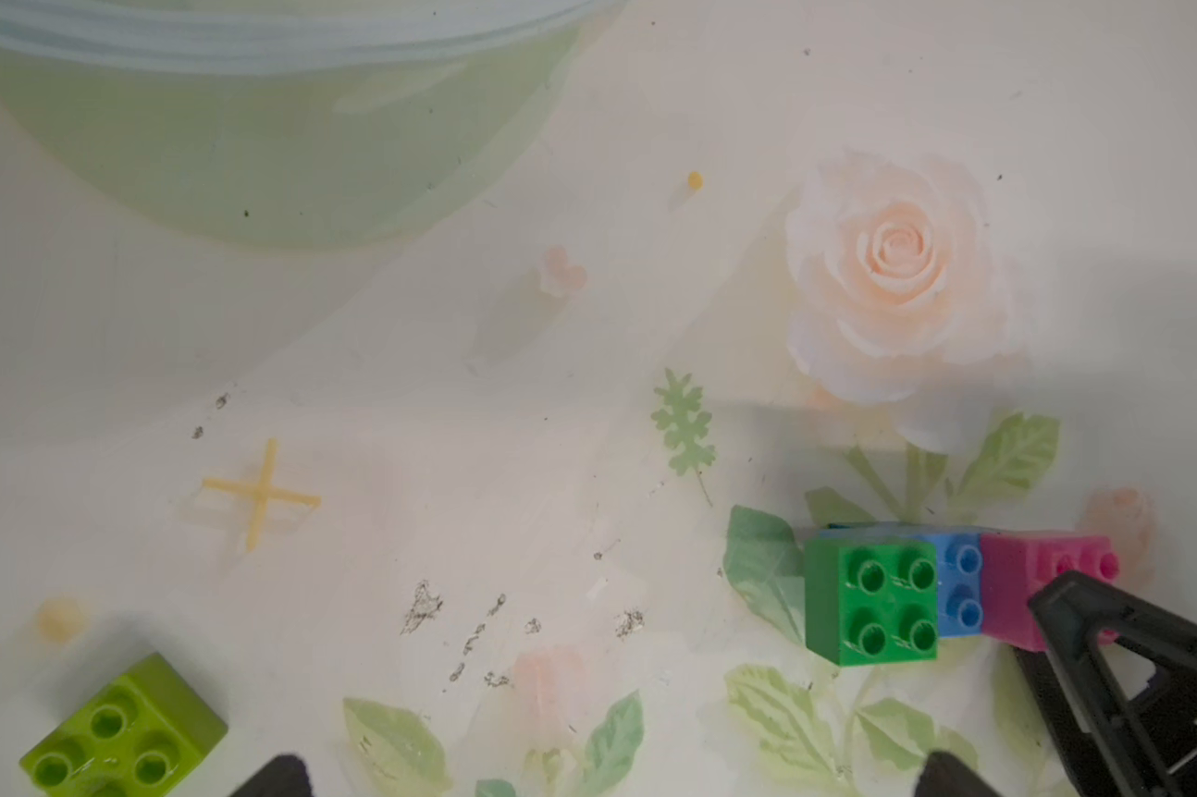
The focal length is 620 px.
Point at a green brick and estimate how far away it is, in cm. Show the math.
Position in the image: (129, 745)
Edge pixels: (85, 705), (165, 793)
Size in the image = √((165 − 85)² + (793 − 705)²) = 119 px
True size ≈ 3.1 cm
Distance = focal length × true size ÷ size in the image = 620 × 3.1 ÷ 119 = 16.2 cm
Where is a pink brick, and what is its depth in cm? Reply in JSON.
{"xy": [1023, 557], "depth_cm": 19.5}
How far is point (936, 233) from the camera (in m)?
0.256
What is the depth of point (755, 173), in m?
0.240
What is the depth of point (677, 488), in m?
0.227
